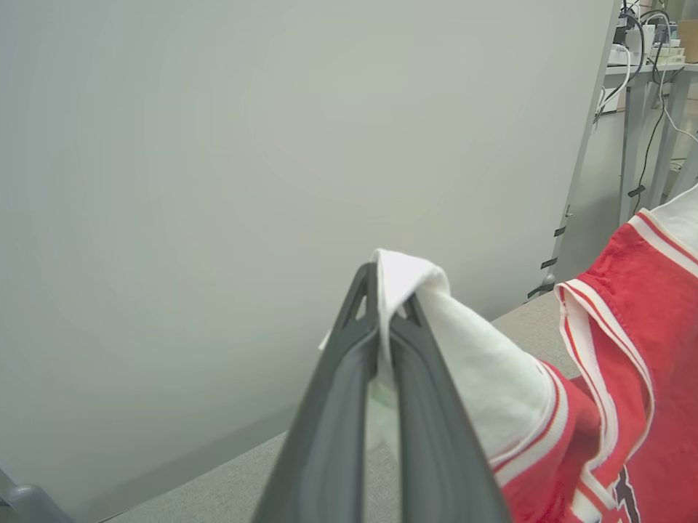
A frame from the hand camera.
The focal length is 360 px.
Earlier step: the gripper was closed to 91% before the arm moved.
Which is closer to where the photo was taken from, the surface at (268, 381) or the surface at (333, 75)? The surface at (333, 75) is in front.
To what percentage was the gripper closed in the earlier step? 91%
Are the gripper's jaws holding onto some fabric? Yes, they are
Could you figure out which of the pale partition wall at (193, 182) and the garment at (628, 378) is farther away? That's the pale partition wall.
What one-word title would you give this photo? Laundry
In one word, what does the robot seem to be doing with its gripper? Lifting
